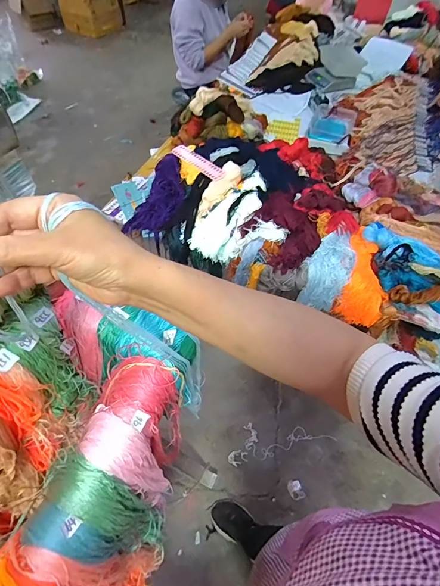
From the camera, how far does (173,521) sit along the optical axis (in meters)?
1.137

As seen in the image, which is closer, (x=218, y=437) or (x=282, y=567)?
(x=282, y=567)

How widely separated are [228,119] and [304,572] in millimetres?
1437

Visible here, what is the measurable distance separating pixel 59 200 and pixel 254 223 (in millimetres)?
845

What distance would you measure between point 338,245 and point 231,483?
0.893 m

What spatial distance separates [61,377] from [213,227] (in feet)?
2.412

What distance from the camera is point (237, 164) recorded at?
118.5cm

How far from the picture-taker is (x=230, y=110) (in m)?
1.354

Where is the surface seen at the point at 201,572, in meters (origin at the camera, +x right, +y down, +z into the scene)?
(-0.059, 0.877, 1.076)

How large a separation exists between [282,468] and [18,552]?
3.518 feet

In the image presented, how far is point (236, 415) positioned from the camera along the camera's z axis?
1327 mm

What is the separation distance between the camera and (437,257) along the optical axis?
991 mm

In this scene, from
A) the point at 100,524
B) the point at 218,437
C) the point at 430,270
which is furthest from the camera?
the point at 218,437

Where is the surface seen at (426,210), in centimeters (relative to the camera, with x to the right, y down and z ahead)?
(68.6, -27.4, 113.7)

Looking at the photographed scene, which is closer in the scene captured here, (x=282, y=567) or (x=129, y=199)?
(x=282, y=567)

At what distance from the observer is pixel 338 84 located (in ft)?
5.405

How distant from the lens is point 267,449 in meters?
1.280

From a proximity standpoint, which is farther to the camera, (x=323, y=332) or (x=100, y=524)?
(x=100, y=524)

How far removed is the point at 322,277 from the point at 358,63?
123.3 centimetres

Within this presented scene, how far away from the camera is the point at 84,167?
2.135 meters

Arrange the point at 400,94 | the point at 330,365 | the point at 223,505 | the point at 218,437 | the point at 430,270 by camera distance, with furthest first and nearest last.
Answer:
the point at 400,94 > the point at 218,437 > the point at 223,505 > the point at 430,270 > the point at 330,365

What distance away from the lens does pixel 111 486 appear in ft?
1.261

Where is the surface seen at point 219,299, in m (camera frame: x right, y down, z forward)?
(-0.001, 0.005, 0.296)
